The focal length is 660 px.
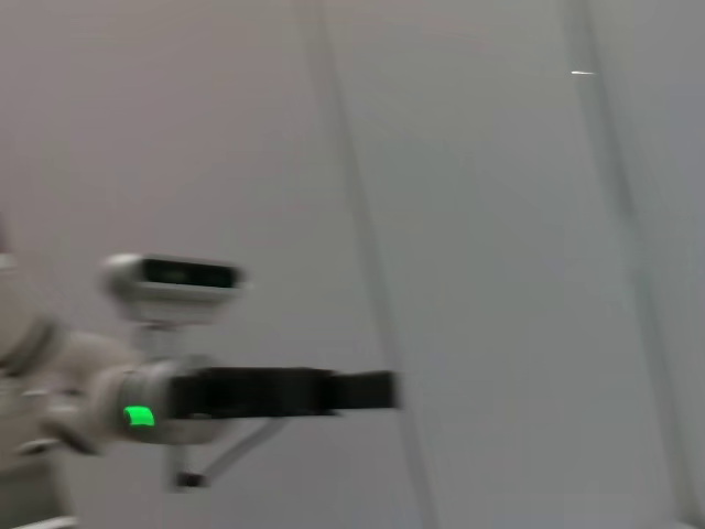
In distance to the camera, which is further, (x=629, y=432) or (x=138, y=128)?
(x=629, y=432)

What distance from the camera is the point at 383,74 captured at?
921mm

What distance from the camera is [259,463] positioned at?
0.851 metres

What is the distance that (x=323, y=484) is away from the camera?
87.9 centimetres

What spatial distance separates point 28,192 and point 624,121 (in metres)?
0.809

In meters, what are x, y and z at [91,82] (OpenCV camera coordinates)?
(-0.327, -0.225, 0.823)

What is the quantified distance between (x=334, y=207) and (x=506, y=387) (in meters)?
0.358

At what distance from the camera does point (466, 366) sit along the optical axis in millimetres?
948

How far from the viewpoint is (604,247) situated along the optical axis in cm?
100.4

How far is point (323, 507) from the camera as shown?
87.2 centimetres

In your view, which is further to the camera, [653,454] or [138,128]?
[653,454]

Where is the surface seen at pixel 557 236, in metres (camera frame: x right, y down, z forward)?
(0.292, -0.044, 0.987)

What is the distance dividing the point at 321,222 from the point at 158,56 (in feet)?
0.953

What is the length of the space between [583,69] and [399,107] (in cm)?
28.6

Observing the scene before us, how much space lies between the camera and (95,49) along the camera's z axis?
2.706ft

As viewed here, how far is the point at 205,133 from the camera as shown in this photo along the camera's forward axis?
85.7 cm

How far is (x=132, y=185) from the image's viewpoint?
833mm

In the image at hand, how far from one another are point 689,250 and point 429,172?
1.249ft

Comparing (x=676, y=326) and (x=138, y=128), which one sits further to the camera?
(x=676, y=326)

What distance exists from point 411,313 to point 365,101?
29.8 centimetres

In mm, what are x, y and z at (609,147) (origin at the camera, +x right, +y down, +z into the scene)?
(368, -175, 990)
